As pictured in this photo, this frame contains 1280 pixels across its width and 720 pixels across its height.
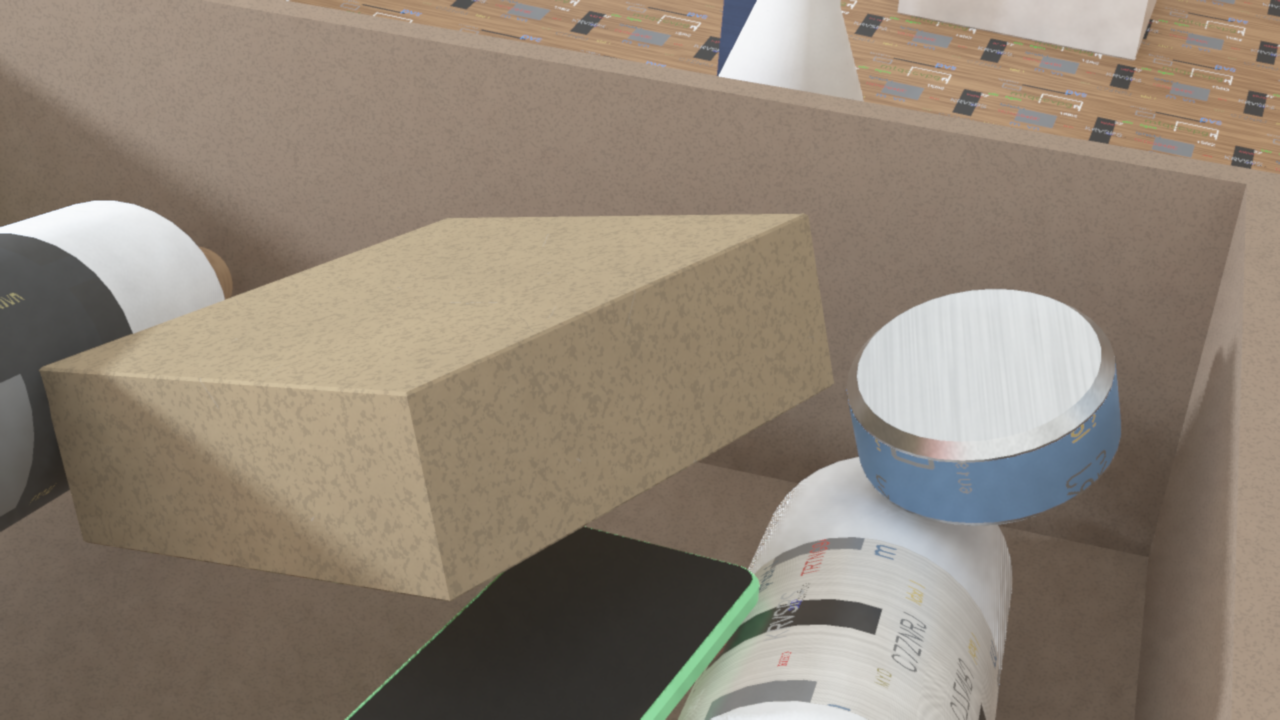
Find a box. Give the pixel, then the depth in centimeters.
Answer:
(442, 395), 49.5 centimeters

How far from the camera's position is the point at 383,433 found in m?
0.496

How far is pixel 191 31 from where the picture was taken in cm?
77.8

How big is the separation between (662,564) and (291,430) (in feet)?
0.425

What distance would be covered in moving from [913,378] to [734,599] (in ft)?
0.351

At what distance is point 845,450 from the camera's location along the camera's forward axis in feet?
2.630

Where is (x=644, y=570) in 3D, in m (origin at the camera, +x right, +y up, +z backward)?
(0.001, -0.062, -0.591)

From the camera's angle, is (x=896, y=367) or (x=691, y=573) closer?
(x=691, y=573)

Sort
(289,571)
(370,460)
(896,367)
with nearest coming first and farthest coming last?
(370,460) < (289,571) < (896,367)

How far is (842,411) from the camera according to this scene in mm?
792

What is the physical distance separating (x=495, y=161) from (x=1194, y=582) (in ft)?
1.024

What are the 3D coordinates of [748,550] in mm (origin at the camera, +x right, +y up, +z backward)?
(42, -74, -778)

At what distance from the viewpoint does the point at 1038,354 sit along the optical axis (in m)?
0.636

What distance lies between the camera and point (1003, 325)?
0.651 m

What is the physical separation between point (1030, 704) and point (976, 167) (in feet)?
0.632

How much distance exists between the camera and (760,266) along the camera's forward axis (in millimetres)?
592

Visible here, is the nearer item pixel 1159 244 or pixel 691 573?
pixel 691 573

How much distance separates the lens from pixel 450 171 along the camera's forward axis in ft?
2.562
